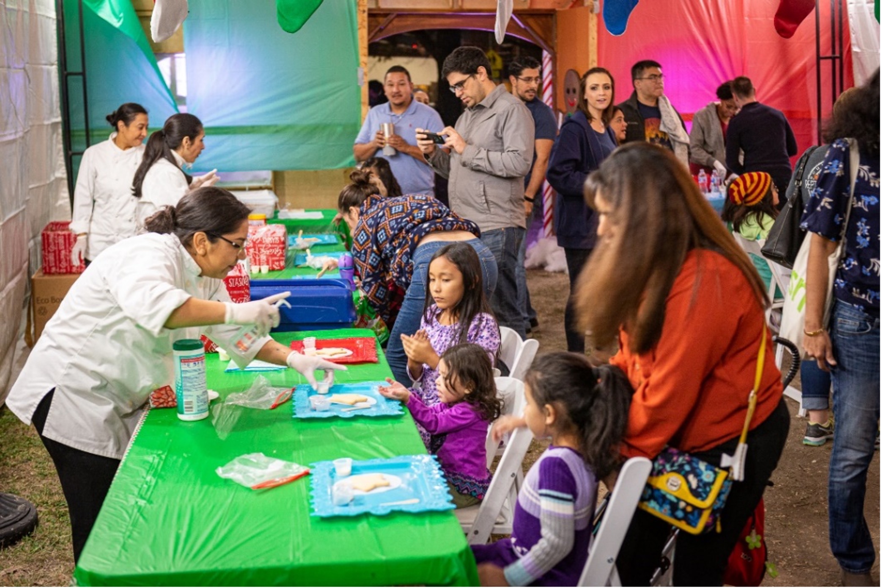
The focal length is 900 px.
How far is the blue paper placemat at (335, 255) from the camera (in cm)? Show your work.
Edge pixels: (295, 256), (349, 254)
True span ≈ 29.0 cm
Apparent span = √((349 − 295)² + (256 − 254)²) = 54 px
Depth = focal length × true span / apparent span = 900 × 29.0 / 54 = 483.3 cm
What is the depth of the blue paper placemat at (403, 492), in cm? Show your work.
Edge pixels: (310, 489), (447, 483)
True span ≈ 28.2 cm
Apparent span = √((447 − 310)² + (489 − 483)²) = 137 px
Depth = focal length × true span / apparent span = 900 × 28.2 / 137 = 185.3 cm
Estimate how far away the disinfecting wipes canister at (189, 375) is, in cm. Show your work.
Edge pixels: (187, 338), (194, 420)
True span ≈ 21.2 cm
Apparent span = √((194 − 187)² + (420 − 338)²) = 82 px
Depth = focal length × true span / apparent span = 900 × 21.2 / 82 = 232.7 cm
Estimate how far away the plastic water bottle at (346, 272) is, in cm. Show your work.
Edge pixels: (349, 252), (352, 291)
True span ≈ 18.5 cm
Apparent span = √((352 − 349)² + (291 − 252)²) = 39 px
Depth = focal length × true span / apparent span = 900 × 18.5 / 39 = 426.9 cm
